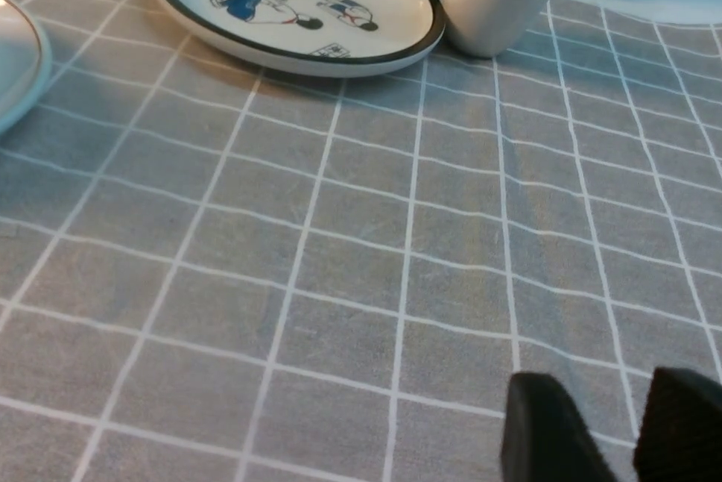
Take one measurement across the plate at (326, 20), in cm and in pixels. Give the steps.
Physical size ≈ 17.6 cm
Edge pixels: (177, 20), (445, 20)
Size in pixels = 445 - 177 = 268 px
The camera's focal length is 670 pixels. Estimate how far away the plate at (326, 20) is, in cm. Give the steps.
Distance from the camera = focal length * physical size / size in pixels = 670 * 17.6 / 268 = 44.0 cm
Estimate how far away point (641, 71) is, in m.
0.520
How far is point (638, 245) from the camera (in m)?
0.363
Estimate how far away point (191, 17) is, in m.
0.397
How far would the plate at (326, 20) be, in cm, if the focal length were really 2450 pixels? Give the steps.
Distance from the camera = focal length * physical size / size in pixels = 2450 * 17.6 / 268 = 160.9 cm
